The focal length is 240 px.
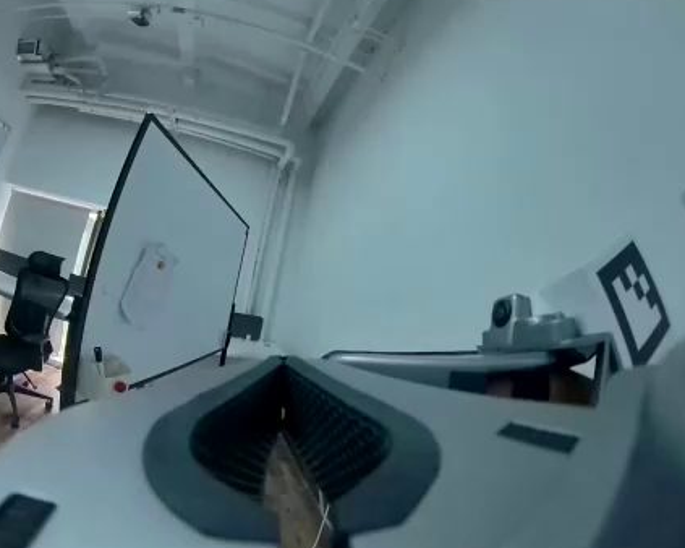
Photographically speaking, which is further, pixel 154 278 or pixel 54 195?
pixel 54 195

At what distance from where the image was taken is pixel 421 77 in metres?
1.211

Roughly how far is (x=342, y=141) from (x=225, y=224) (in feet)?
4.810

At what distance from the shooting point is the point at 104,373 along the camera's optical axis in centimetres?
41.5

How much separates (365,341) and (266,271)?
1473 mm

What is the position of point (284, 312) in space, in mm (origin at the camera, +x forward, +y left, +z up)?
(2487, 588, -404)

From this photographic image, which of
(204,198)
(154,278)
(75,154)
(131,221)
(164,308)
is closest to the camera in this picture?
(131,221)

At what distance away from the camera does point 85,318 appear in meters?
0.401

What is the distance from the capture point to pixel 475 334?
863mm

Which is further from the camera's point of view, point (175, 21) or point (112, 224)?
point (175, 21)

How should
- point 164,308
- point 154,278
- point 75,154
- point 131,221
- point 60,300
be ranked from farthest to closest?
1. point 75,154
2. point 60,300
3. point 164,308
4. point 154,278
5. point 131,221

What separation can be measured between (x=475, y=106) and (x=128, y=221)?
1.402m

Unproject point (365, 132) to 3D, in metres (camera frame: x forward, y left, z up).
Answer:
(1.748, -0.220, 1.092)

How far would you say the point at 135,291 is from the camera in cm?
58.8

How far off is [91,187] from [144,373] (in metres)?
2.366

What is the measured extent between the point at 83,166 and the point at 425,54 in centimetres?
327.3

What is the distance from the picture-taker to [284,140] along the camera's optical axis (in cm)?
215.3

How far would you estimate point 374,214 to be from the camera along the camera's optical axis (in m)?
1.521

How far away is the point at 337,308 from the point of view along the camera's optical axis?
1701 mm

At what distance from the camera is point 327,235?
2.052m

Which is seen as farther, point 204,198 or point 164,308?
point 204,198

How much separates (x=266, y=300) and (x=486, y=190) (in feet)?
6.923

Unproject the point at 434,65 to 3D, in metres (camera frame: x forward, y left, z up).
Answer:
(1.109, -0.598, 1.135)
